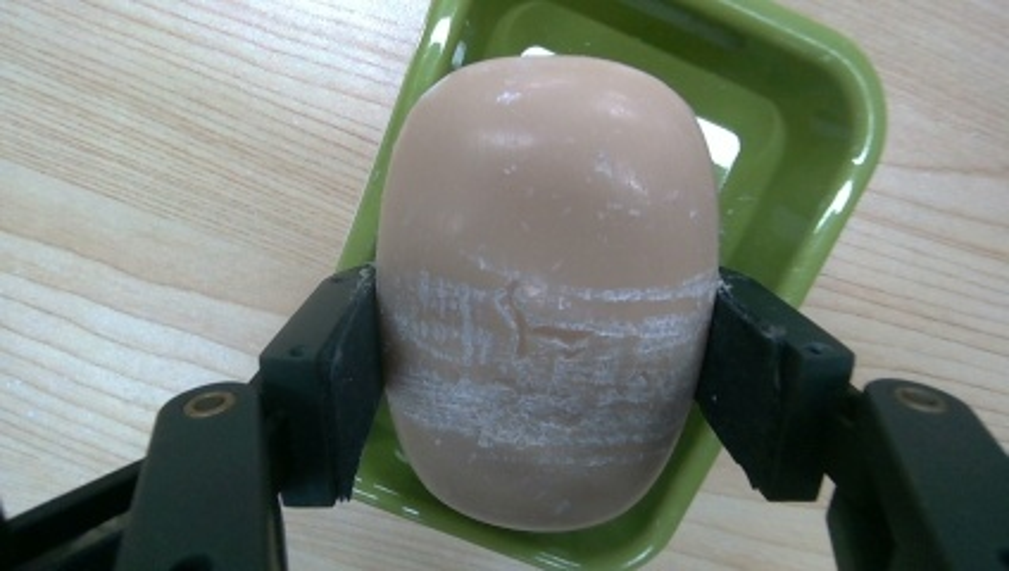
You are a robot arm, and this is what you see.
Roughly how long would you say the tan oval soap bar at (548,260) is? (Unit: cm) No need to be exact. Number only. 8
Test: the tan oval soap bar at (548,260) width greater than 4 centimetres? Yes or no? yes
